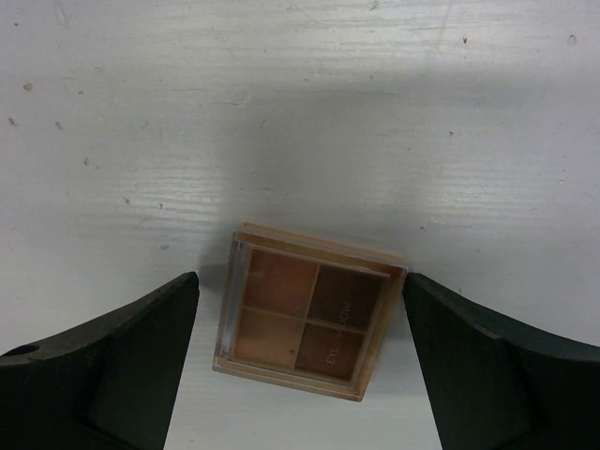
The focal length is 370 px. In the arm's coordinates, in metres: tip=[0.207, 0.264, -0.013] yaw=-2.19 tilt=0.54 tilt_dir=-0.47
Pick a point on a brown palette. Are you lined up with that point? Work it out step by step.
Brown palette: at (309, 323)
Spot straight below the gripper: (299, 285)
Offset right in the picture ≈ 0.004 m
Offset up in the picture ≈ -0.016 m
Picture right, in the arm's axes = (cos(yaw), sin(yaw)) = (cos(-2.19), sin(-2.19)) = (-0.580, -0.814)
Picture up, in the arm's axes = (-sin(yaw), cos(yaw)) = (0.814, -0.580)
Move = offset right * picture right + offset up * picture up = 0.004 * (-0.580, -0.814) + (-0.016) * (0.814, -0.580) = (-0.015, 0.006) m
Target = tip + move = (0.207, 0.264) + (-0.015, 0.006) = (0.192, 0.270) m
Length of the move = sqrt((-0.015)^2 + 0.006^2) = 0.016 m
Lined up (within 0.02 m)? 0.016 < 0.02, so yes
